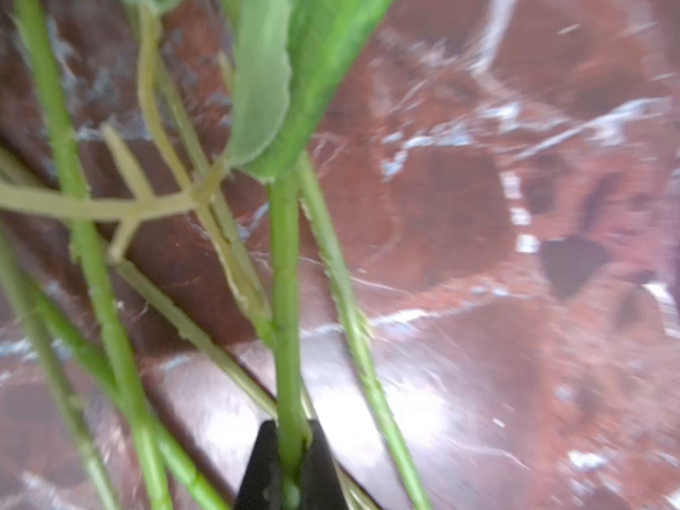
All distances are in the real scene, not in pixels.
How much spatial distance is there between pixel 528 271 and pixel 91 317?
0.13 m

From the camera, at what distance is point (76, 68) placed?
0.263 ft

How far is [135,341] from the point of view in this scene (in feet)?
0.33

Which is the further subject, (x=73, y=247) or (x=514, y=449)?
(x=514, y=449)

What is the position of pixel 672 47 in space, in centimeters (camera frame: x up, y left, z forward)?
(6.3, -10.6, 13.3)

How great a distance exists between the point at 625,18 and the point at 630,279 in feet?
0.27

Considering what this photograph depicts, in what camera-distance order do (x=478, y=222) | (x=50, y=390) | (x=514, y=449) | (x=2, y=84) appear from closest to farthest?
(x=2, y=84), (x=50, y=390), (x=478, y=222), (x=514, y=449)

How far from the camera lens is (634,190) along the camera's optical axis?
0.470 ft

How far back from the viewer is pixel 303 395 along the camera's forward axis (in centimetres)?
12.1

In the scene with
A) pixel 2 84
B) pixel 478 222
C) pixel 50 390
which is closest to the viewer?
pixel 2 84

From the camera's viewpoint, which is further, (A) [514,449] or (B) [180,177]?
(A) [514,449]

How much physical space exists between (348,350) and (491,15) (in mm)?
101

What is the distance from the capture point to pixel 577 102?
12.7 cm

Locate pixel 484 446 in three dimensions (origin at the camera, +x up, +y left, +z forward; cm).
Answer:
(-6.3, -5.0, 15.2)

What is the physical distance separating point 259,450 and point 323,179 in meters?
0.06

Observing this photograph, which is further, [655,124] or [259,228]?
[655,124]

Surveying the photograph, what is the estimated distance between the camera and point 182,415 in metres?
0.11

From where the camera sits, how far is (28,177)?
8.3cm

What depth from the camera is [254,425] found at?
11.9 cm

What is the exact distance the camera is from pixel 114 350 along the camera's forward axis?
9.6cm

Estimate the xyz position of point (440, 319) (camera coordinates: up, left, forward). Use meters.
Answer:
(-0.019, -0.031, 0.131)

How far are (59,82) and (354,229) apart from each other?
83mm

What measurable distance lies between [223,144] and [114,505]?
0.340ft
